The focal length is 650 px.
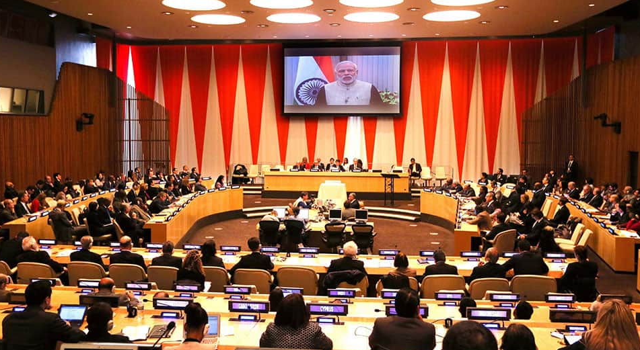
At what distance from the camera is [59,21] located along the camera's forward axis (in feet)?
62.9

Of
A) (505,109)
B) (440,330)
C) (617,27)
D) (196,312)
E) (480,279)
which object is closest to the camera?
(196,312)

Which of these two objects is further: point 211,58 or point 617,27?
point 211,58

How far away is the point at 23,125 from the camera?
17.0 meters

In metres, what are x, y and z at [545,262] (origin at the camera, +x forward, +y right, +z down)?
(9.07, 3.12, 1.21)

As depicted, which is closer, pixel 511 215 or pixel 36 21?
pixel 511 215

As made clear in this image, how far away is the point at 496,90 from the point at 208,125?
1069 cm

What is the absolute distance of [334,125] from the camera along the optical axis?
24.1 metres

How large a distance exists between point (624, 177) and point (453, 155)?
7740 millimetres

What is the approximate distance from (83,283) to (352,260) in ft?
10.5

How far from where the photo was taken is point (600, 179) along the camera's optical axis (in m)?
18.4

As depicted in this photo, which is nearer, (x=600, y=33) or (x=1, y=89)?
(x=1, y=89)

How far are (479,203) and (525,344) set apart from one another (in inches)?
449

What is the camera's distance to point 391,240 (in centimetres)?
1453

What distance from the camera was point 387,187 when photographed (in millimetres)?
20214

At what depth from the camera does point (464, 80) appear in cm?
2347

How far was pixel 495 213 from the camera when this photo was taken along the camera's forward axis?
1242cm

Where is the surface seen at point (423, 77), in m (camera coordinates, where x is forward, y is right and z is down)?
(23.56, 3.73, -3.52)

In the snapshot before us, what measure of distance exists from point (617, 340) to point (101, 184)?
15953mm

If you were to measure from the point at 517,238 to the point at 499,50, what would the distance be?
482 inches

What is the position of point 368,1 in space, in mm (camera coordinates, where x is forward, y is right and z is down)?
(15237, 1130, -4065)

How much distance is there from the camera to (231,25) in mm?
18993

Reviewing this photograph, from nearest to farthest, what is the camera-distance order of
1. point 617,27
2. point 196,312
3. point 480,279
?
point 196,312 < point 480,279 < point 617,27
